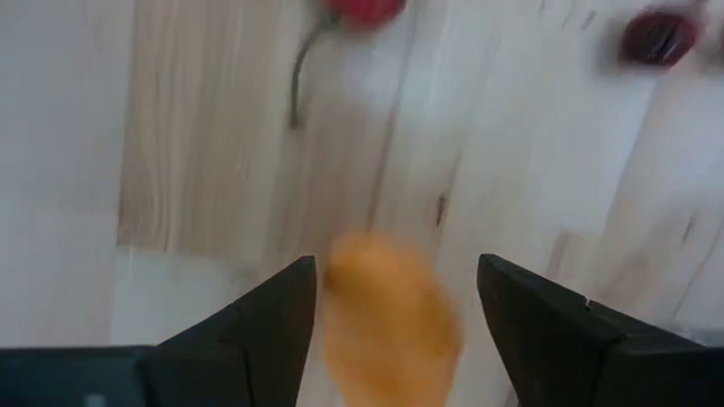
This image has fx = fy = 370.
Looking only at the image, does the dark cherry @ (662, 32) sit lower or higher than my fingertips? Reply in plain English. The dark cherry @ (662, 32) is higher in the image.
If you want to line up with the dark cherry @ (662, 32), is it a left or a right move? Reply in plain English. The dark cherry @ (662, 32) lies to the gripper's right.
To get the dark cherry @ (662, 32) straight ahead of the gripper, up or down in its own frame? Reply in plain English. To aim directly at the dark cherry @ (662, 32), the end effector must shift, in its own frame, up.
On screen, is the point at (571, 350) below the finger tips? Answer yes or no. Yes.
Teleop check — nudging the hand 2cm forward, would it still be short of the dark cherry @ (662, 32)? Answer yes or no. Yes.
